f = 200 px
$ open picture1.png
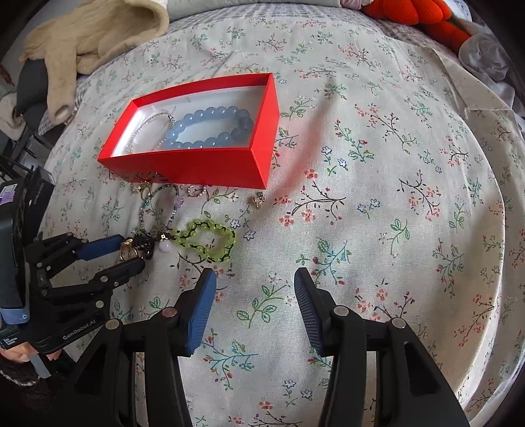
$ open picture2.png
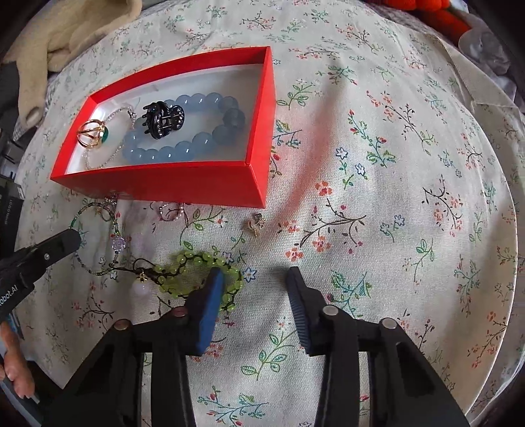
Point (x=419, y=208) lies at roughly 0.117 meters from the camera.
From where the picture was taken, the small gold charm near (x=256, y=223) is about 0.128 meters away.
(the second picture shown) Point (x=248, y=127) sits 0.094 meters from the camera.
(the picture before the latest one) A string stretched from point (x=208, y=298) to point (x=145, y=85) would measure 0.439 meters.
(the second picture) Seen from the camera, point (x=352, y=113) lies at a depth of 0.136 meters.
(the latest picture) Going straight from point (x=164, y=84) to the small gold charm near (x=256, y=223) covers 0.130 meters.
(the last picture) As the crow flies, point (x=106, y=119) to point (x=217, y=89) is 0.117 meters.
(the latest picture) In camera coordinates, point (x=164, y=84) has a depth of 0.118 meters.
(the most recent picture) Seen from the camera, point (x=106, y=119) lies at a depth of 0.130 meters.
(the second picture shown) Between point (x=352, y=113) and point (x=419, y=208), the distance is 0.093 meters.
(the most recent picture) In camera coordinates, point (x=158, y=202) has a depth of 0.139 meters.
